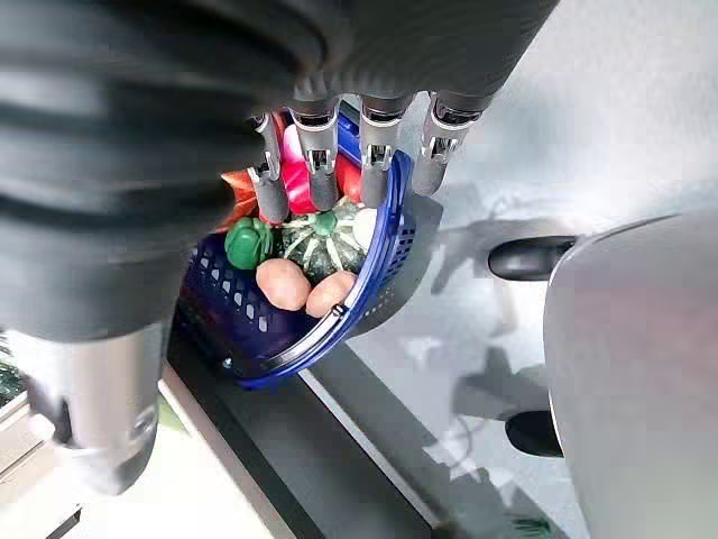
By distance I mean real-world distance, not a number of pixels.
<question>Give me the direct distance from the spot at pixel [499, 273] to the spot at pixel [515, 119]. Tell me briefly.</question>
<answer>Around 25.0 centimeters.</answer>
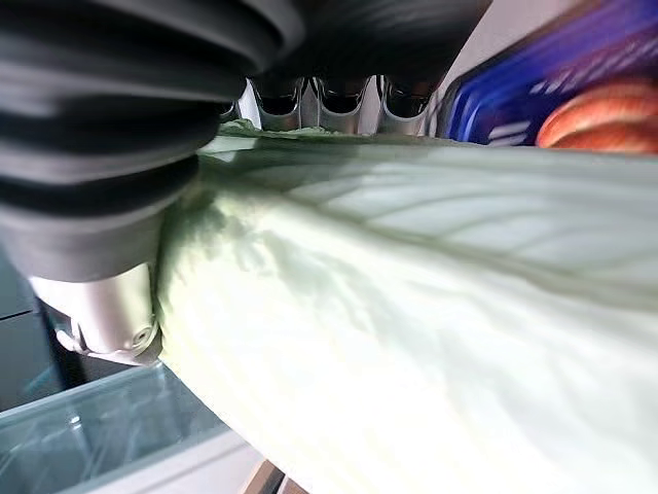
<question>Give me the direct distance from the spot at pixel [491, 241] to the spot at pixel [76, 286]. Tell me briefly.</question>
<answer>Around 9.3 centimeters.</answer>
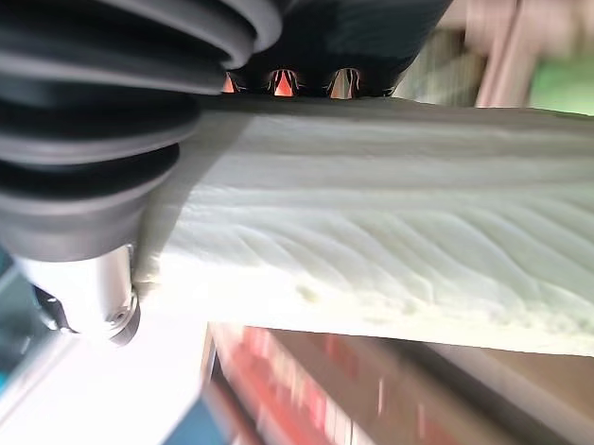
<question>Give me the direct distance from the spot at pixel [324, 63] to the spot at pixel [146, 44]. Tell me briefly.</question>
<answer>Around 6.2 centimeters.</answer>
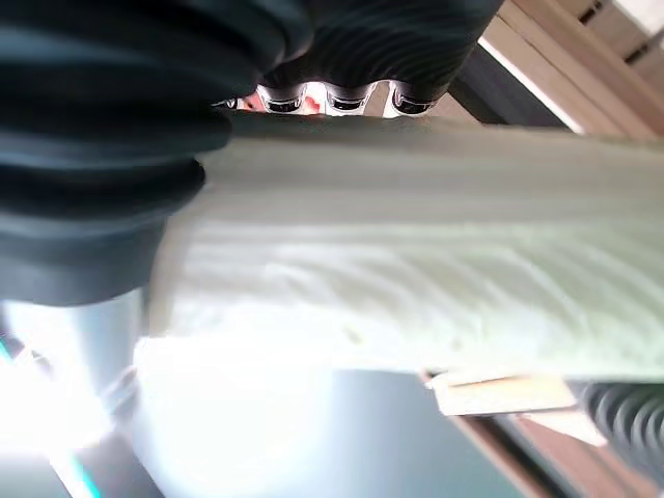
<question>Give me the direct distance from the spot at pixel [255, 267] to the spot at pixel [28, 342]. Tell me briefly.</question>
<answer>Around 4.6 centimeters.</answer>
